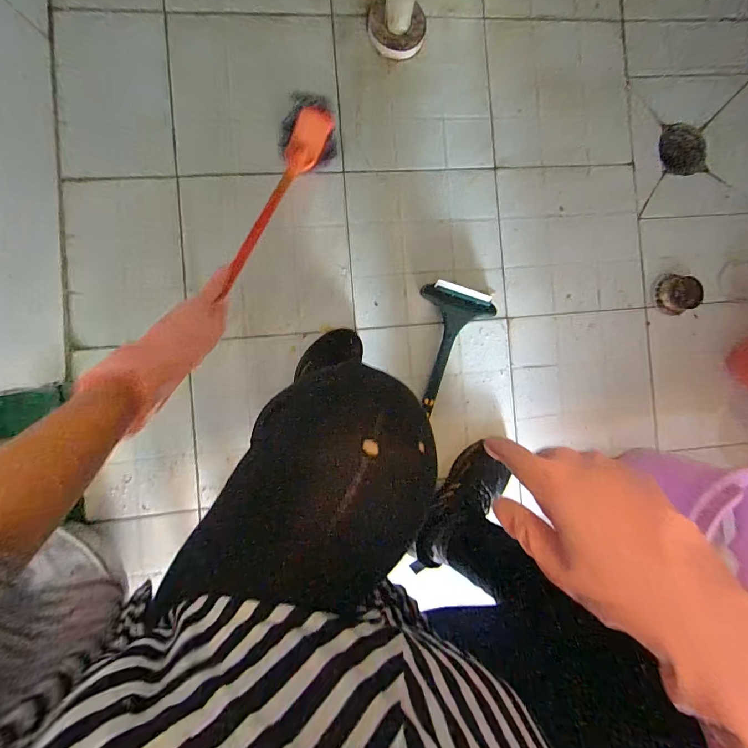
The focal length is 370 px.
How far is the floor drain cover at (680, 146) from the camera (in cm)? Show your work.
Edge pixels: (683, 122), (683, 176)
Actual span ≈ 11.6 cm
Apparent span = 176 - 122 = 54 px
Distance = focal length * actual span / apparent span = 370 * 11.6 / 54 = 79.5 cm
